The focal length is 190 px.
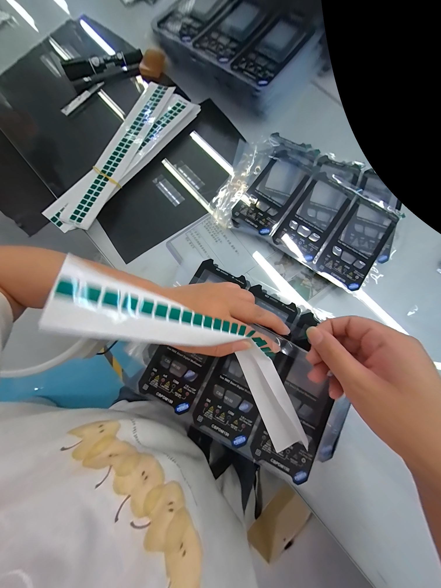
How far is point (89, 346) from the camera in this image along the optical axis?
503mm

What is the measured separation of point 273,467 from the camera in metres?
0.207

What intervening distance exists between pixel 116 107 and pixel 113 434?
25.18 inches

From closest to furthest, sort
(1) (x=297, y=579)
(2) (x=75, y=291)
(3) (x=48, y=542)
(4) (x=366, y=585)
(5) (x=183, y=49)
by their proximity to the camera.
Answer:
(2) (x=75, y=291) → (3) (x=48, y=542) → (5) (x=183, y=49) → (4) (x=366, y=585) → (1) (x=297, y=579)

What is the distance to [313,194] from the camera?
29.5 cm

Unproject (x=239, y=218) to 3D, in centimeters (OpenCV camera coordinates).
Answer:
(2.9, -11.8, 28.8)

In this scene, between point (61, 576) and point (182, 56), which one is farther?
point (182, 56)

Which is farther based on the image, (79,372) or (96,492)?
(79,372)

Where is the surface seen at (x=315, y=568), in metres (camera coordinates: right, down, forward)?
(0.272, 0.789, 0.532)

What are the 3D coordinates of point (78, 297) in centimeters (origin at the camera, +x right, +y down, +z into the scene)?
(-7.2, 0.2, 9.4)

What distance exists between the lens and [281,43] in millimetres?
299

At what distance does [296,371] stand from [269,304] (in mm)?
88

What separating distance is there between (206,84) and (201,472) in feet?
2.024

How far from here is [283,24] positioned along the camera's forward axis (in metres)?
0.301

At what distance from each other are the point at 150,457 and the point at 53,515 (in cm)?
8.1

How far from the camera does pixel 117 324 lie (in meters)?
0.104

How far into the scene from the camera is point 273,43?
0.298 metres

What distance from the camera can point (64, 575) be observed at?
112mm

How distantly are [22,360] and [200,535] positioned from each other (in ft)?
2.474

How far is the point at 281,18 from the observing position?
0.301m

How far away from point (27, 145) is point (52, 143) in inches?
3.00

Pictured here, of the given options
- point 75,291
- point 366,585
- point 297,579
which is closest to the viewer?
point 75,291

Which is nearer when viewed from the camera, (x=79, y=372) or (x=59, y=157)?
(x=59, y=157)
